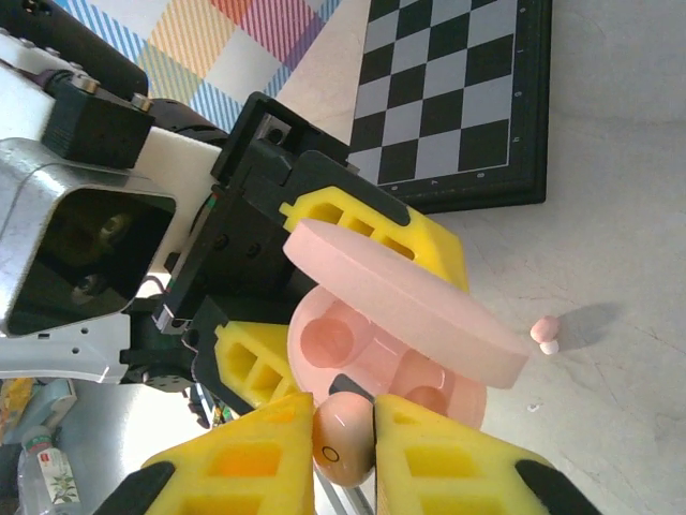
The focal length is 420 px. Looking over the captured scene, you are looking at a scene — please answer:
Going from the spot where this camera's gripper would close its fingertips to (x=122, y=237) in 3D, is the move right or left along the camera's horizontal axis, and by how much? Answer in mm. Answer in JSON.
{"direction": "left", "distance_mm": 57}

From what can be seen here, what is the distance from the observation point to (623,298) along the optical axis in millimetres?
288

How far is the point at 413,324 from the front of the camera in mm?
78

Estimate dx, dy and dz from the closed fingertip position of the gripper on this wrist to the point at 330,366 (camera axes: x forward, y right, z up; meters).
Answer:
(0.026, -0.004, 0.005)

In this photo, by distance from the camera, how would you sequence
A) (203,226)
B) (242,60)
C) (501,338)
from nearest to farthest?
(501,338) → (203,226) → (242,60)

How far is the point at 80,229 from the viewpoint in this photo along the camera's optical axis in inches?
3.77

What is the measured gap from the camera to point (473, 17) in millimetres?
376

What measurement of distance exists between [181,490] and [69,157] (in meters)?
0.079

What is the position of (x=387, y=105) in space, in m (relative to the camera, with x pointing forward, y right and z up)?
(0.413, 0.049, 0.150)

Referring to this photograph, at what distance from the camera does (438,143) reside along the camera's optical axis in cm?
36.5

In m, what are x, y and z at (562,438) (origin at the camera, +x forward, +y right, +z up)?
(0.289, 0.155, -0.124)

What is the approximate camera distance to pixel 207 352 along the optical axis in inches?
5.53

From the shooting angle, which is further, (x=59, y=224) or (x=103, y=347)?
(x=103, y=347)

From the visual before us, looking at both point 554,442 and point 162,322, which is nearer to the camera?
point 162,322

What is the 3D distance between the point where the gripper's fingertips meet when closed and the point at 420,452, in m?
0.026

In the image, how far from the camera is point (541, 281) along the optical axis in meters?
0.323

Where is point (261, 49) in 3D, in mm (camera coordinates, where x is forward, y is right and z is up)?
(617, -113, 308)

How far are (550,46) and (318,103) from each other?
0.908ft

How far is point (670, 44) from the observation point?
31.0cm

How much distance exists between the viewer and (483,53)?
359 millimetres

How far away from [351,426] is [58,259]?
7.5cm

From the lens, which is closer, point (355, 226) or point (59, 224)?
point (59, 224)

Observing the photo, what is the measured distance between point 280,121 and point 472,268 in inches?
10.14

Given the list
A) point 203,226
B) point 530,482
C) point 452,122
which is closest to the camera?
point 530,482

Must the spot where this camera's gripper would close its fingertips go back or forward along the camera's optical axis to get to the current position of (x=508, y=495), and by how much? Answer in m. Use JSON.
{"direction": "back", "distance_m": 0.037}

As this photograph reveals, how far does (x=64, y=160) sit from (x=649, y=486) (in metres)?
0.340

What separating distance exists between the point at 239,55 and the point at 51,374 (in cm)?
47.8
